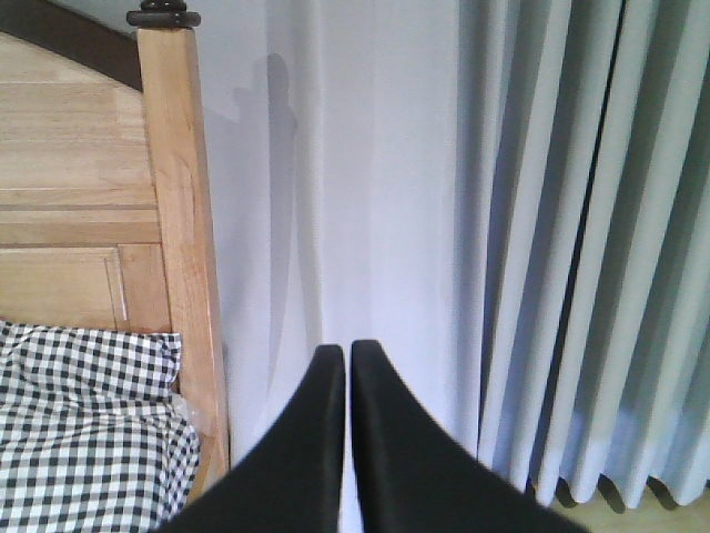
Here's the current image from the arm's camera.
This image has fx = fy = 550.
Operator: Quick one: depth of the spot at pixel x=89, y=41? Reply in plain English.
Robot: Measured from the camera, the spot at pixel x=89, y=41 is 708 millimetres away.
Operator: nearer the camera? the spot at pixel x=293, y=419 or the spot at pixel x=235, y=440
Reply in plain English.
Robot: Of the two, the spot at pixel x=293, y=419 and the spot at pixel x=235, y=440, the one nearest the camera is the spot at pixel x=293, y=419.
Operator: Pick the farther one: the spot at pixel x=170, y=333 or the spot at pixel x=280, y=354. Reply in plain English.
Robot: Of the spot at pixel x=170, y=333 and the spot at pixel x=280, y=354, the more remote from the camera is the spot at pixel x=280, y=354.
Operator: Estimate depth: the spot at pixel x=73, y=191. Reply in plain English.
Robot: From where the picture was taken, the spot at pixel x=73, y=191 is about 771 millimetres away.
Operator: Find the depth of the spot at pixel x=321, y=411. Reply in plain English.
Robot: The image puts the spot at pixel x=321, y=411 at a depth of 88 millimetres.
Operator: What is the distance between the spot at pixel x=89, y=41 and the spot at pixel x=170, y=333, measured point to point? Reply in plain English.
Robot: The spot at pixel x=89, y=41 and the spot at pixel x=170, y=333 are 424 millimetres apart.
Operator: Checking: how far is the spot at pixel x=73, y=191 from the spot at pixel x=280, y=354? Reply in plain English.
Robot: Taking depth into account, the spot at pixel x=73, y=191 and the spot at pixel x=280, y=354 are 462 millimetres apart.
